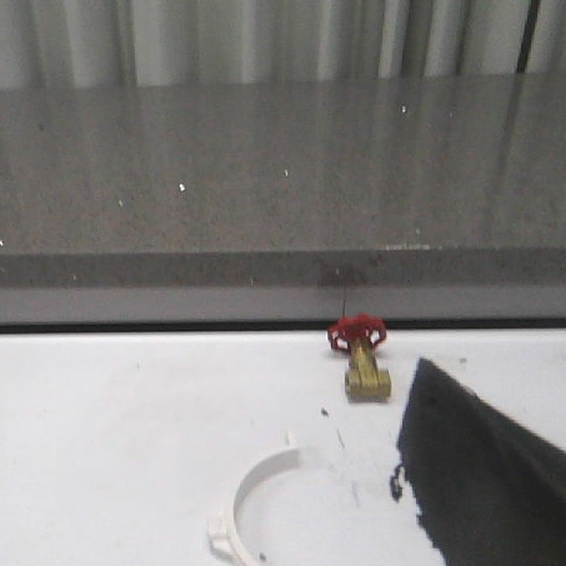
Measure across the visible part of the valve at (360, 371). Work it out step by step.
Physical span ~ 7.1 cm
Opposite edges: (355, 318), (363, 400)
Apparent span = sqrt((363 - 355)**2 + (400 - 318)**2) = 82 px
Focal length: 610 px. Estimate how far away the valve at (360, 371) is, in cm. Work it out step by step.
Depth = focal length * physical span / apparent span = 610 * 7.1 / 82 = 52.8 cm
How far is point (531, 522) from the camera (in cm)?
7.2
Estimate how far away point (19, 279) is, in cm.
58.8
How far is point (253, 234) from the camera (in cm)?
58.1
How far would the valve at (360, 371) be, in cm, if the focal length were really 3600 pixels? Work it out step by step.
Depth = focal length * physical span / apparent span = 3600 * 7.1 / 82 = 311.7 cm
